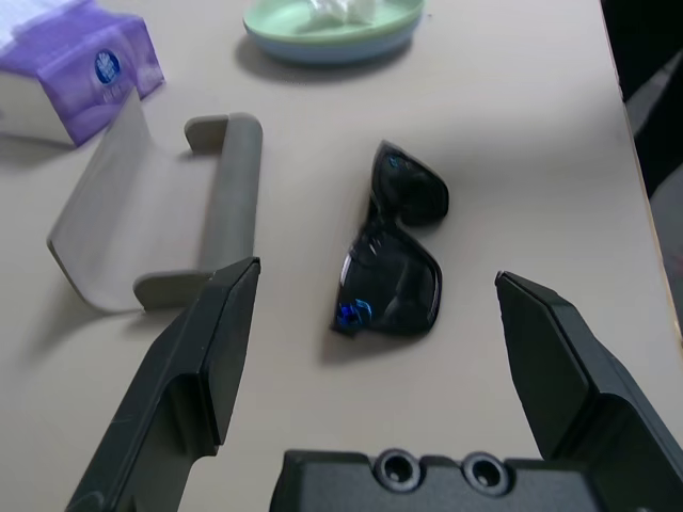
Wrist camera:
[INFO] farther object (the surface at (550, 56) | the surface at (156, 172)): The surface at (550, 56)
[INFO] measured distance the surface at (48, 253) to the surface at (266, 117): 0.198 metres
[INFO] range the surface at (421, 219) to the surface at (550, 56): 0.295 metres
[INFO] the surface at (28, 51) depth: 0.310 metres
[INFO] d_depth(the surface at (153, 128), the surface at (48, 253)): 0.097 metres
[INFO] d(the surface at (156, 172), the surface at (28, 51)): 0.131 metres
